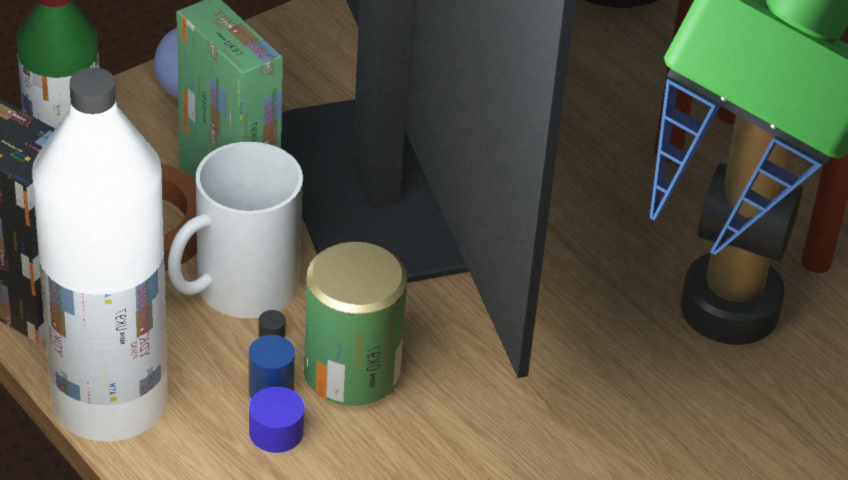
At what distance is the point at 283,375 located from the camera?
5.748 feet

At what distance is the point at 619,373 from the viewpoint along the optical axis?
5.968ft

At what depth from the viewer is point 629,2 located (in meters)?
2.14

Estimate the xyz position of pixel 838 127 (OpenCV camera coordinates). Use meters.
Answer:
(0.245, -0.066, 1.384)

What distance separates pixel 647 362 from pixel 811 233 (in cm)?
18.2

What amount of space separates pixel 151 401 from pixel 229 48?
0.28m

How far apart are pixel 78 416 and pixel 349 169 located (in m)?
0.35

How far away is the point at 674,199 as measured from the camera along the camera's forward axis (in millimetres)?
1967

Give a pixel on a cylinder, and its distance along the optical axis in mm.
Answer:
[270,364], 1746 mm

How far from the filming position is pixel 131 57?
3372mm

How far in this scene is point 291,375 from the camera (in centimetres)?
176.2

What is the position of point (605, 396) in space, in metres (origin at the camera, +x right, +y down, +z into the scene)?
(0.139, 0.120, 1.801)

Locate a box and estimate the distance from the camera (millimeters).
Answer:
(224, 83), 1811 millimeters

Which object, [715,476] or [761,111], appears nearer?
[761,111]

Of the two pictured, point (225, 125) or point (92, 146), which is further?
point (225, 125)

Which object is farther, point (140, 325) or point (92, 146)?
point (140, 325)

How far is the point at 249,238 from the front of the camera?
1779mm

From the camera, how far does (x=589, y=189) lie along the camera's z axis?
6.462 ft

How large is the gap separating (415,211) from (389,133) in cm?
8.3
